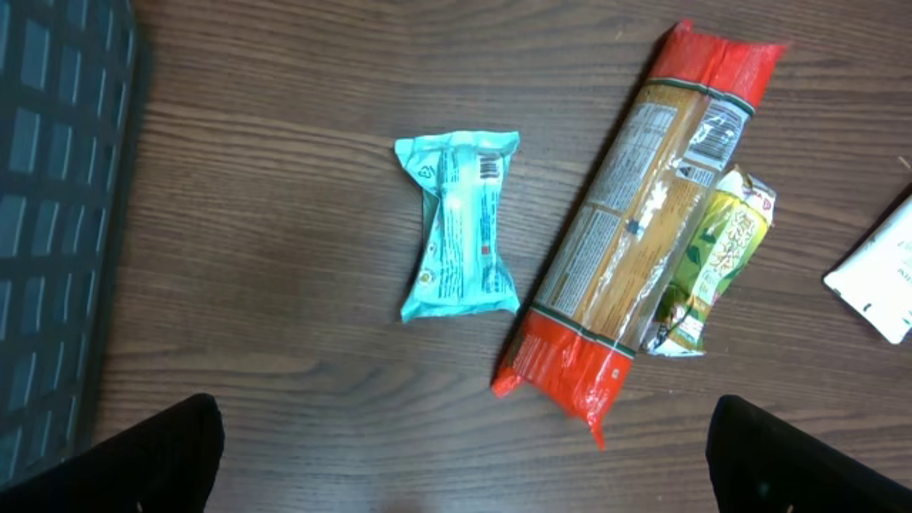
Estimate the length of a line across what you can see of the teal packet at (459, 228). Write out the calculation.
True span ≈ 12.4 cm
Opposite edges: (456, 131), (463, 314)
Span in pixels = sqrt((463 - 456)^2 + (314 - 131)^2) = 183 px
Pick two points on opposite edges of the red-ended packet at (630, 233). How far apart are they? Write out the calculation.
True span ≈ 26.6 cm
Opposite edges: (554, 400), (719, 39)
Span in pixels = sqrt((719 - 554)^2 + (400 - 39)^2) = 397 px
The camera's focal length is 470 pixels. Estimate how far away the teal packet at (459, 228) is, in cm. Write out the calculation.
Depth = focal length * true span / span in pixels = 470 * 12.4 / 183 = 31.8 cm
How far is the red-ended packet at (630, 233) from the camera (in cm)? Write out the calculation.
Depth = focal length * true span / span in pixels = 470 * 26.6 / 397 = 31.5 cm
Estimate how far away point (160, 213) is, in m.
0.312
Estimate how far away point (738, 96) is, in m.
0.301
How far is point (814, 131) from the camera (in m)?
0.369
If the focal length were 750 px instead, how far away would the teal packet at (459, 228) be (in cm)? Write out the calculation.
Depth = focal length * true span / span in pixels = 750 * 12.4 / 183 = 50.8 cm
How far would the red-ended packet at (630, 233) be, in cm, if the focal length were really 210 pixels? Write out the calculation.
Depth = focal length * true span / span in pixels = 210 * 26.6 / 397 = 14.1 cm
